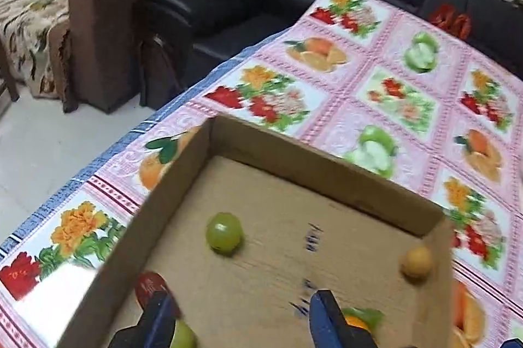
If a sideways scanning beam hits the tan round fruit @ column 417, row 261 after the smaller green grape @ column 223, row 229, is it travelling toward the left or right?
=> right
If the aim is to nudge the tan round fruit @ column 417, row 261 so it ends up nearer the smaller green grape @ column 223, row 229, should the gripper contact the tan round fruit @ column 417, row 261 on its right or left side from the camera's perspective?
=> right
